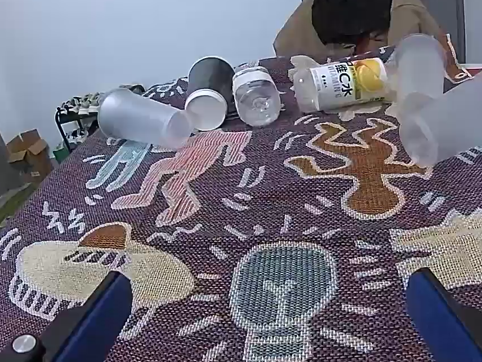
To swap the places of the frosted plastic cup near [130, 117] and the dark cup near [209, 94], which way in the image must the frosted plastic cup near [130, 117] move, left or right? right
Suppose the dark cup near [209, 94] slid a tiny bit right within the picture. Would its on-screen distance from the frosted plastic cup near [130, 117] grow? yes
